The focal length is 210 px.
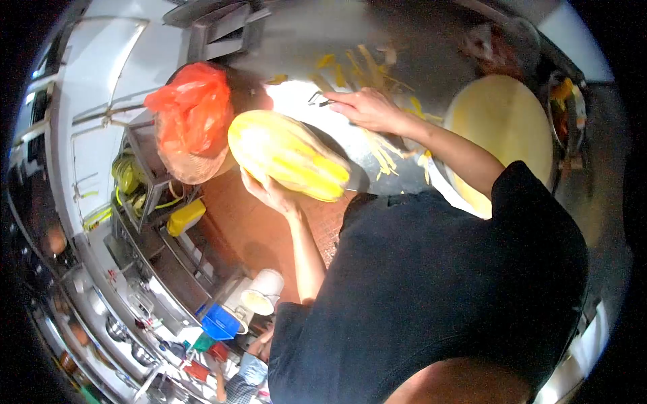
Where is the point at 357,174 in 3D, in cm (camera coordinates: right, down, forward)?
(9.7, -7.6, 57.9)

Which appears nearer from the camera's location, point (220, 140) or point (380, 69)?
point (380, 69)

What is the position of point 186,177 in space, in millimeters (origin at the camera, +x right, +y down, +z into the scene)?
(-470, -83, 598)

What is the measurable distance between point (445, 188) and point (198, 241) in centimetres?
258.1

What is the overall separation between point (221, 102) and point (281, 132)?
0.184 meters

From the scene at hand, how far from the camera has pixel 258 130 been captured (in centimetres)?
39.9

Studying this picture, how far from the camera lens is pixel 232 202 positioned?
5.690 ft

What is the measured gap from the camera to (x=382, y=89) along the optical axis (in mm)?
465

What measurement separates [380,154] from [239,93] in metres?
0.465

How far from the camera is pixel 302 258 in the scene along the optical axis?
46.1cm

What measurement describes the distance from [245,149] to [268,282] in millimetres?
1496

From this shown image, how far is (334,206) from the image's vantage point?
1598 mm

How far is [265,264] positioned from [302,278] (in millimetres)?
1529

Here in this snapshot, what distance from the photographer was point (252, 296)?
1.606m

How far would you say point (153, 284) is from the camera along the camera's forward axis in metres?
1.933

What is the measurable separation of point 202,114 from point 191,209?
5.498ft

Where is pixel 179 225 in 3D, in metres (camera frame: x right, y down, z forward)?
(-1.391, 0.236, 1.657)

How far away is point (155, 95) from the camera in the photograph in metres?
0.442

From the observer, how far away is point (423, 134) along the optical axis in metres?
0.318
